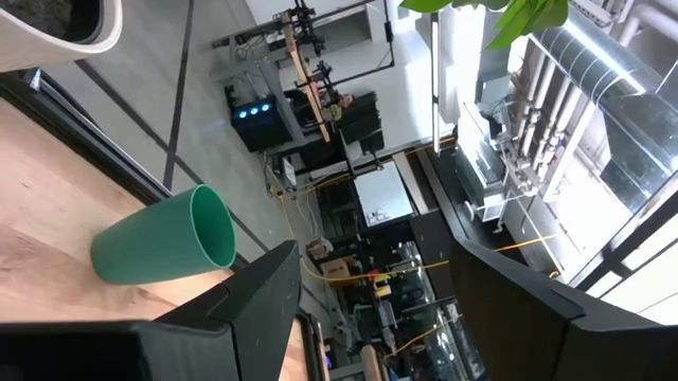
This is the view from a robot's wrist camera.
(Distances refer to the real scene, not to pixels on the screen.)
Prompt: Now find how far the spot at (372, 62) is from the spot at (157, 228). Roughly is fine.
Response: Around 4.4 metres.

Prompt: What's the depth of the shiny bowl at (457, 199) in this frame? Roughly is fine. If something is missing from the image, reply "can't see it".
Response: can't see it

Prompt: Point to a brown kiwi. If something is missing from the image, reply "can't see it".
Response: can't see it

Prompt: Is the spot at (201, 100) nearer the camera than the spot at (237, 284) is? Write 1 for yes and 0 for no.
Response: 0

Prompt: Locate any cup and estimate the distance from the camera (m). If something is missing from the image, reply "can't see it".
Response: (167, 247), 0.3 metres

